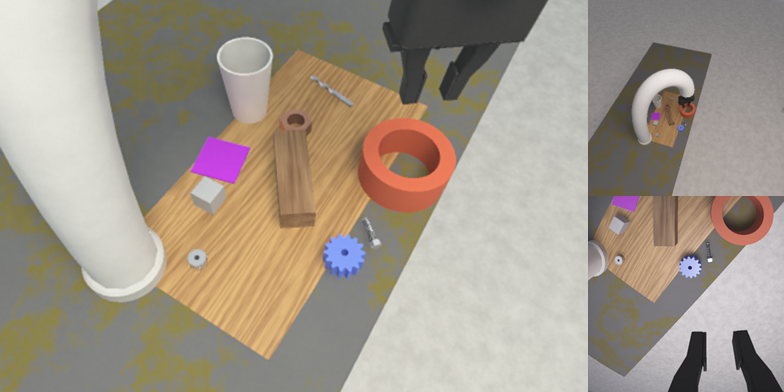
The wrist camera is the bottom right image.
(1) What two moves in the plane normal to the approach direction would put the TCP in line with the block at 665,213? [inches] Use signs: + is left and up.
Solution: (+3.3, +3.3)
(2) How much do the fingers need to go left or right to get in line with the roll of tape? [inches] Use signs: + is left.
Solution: -3.7
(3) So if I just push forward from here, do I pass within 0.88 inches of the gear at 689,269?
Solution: no
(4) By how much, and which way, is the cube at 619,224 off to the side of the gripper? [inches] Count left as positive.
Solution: +7.3
